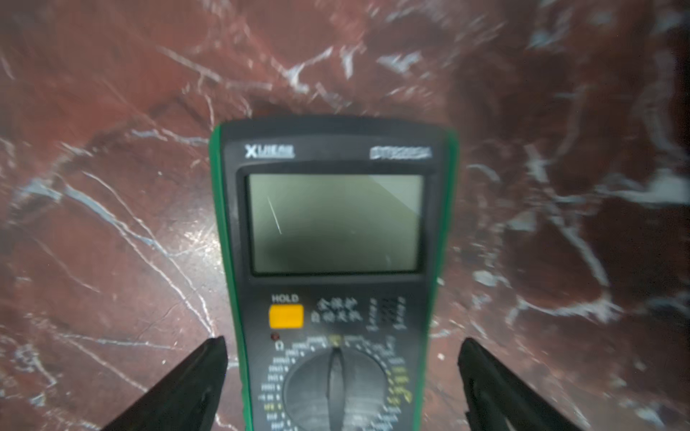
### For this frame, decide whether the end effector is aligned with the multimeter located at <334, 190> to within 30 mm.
no

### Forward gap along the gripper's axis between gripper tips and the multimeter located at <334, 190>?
0.6 in

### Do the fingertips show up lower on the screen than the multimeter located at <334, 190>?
yes

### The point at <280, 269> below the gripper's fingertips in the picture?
no

